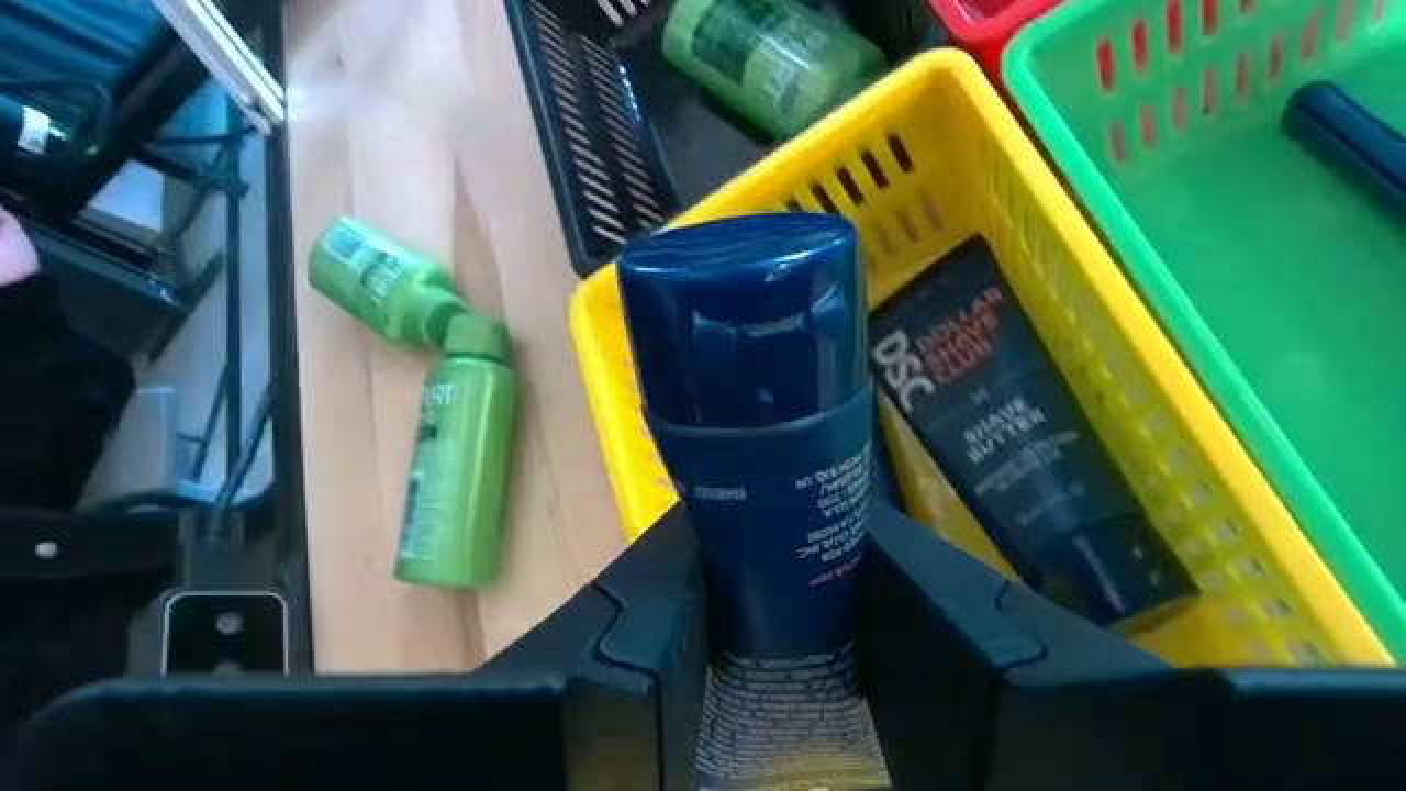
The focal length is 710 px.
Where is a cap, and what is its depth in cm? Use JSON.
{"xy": [743, 284], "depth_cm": 6.7}
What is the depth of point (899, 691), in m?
0.079
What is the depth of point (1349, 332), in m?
0.152
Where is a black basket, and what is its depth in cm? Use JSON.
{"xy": [646, 143], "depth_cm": 26.7}
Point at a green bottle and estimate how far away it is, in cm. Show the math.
Location: (455, 493)
Edges: (444, 585), (481, 317)
Size in the image = √((481 - 444)² + (585 - 317)²) = 271 px
Actual size ≈ 9.7 cm
Depth = focal length · actual size / size in the image = 710 · 9.7 / 271 = 25.4 cm
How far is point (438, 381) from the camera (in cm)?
25.9
